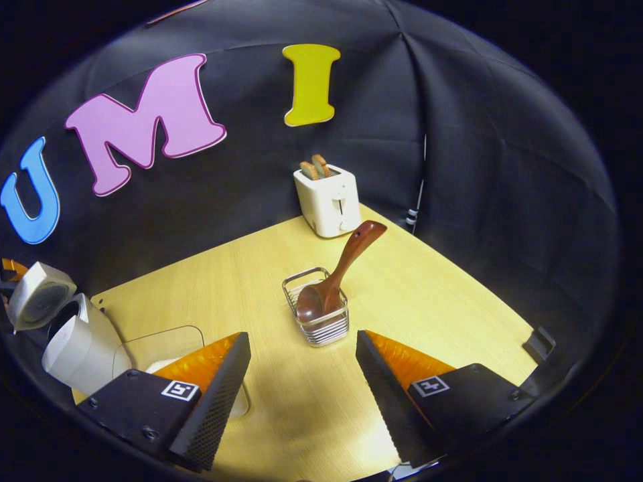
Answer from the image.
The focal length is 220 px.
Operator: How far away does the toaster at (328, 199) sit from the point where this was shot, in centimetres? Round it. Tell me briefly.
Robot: The toaster at (328, 199) is at a depth of 49cm.
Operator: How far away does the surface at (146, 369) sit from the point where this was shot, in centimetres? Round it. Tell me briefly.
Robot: The surface at (146, 369) is at a depth of 24cm.
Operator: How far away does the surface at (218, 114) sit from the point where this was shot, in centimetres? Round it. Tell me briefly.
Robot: The surface at (218, 114) is at a depth of 36cm.
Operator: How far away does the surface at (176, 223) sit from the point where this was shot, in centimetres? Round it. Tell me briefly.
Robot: The surface at (176, 223) is at a depth of 49cm.
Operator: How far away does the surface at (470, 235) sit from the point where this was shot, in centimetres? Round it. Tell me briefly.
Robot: The surface at (470, 235) is at a depth of 56cm.
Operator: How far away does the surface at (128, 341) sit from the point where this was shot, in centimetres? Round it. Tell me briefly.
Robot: The surface at (128, 341) is at a depth of 31cm.
